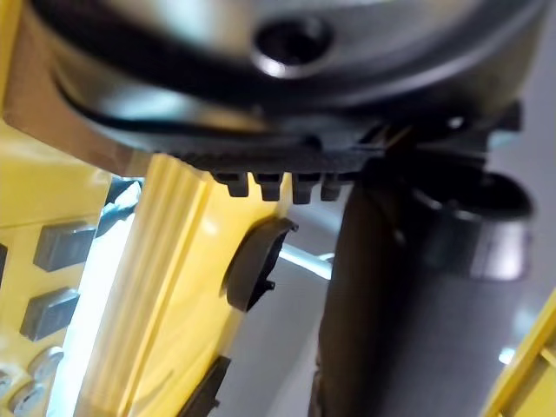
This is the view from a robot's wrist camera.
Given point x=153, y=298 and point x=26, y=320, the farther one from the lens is point x=26, y=320.
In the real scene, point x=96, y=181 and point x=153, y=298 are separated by 729 millimetres, point to point.
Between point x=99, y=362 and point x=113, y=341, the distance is 35 millimetres.
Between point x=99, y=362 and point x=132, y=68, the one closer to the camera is point x=132, y=68.
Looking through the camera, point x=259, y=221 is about 400 millimetres away.
